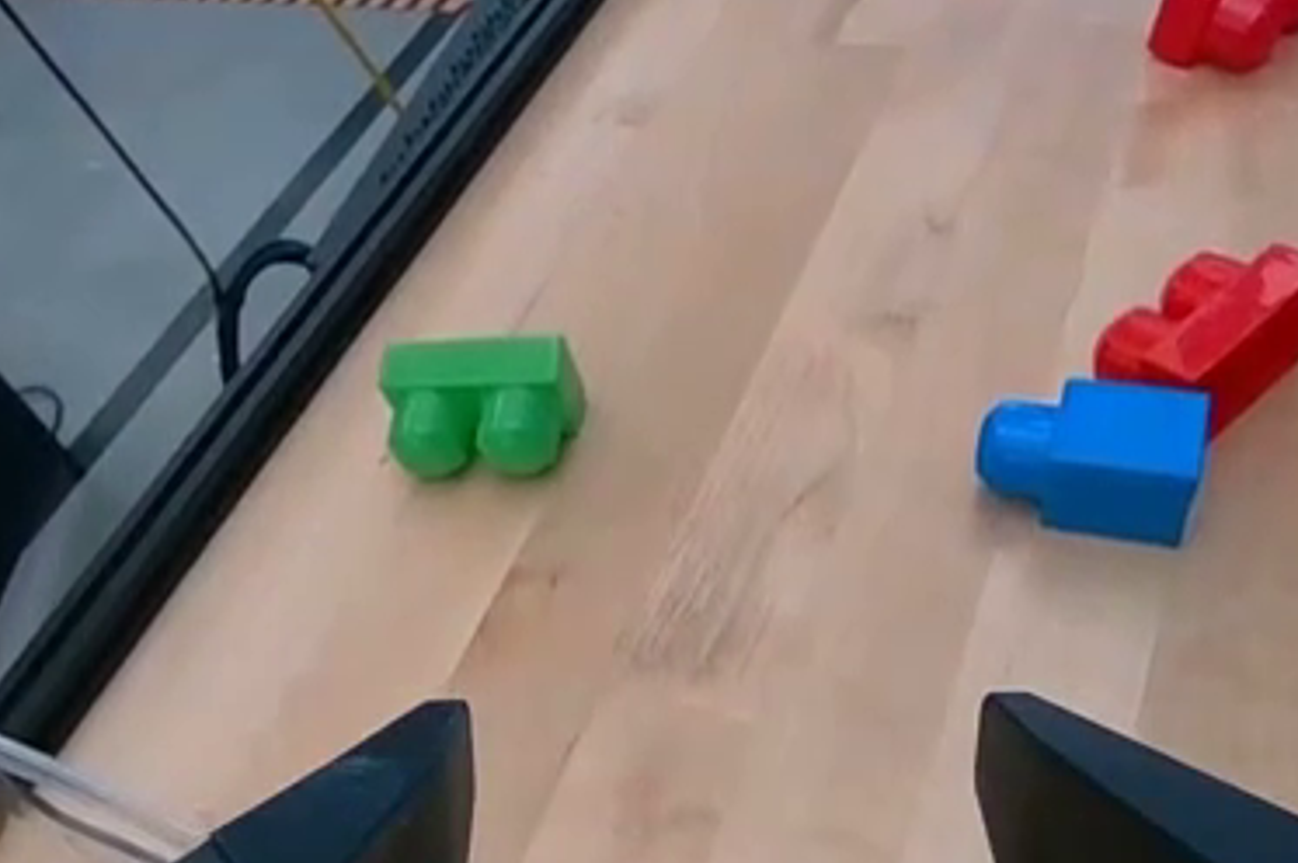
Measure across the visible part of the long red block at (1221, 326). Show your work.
Physical size ~ 4.4 cm
Opposite edges: (1173, 273), (1271, 381)
Apparent size = sqrt((1271 - 1173)**2 + (381 - 273)**2) = 146 px
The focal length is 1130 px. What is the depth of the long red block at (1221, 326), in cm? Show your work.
Depth = focal length * physical size / apparent size = 1130 * 4.4 / 146 = 34.1 cm
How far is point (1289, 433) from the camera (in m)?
0.335
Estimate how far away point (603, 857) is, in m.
0.304
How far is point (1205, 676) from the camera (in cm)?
29.8
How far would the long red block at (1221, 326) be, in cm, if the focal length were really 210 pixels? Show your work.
Depth = focal length * physical size / apparent size = 210 * 4.4 / 146 = 6.3 cm
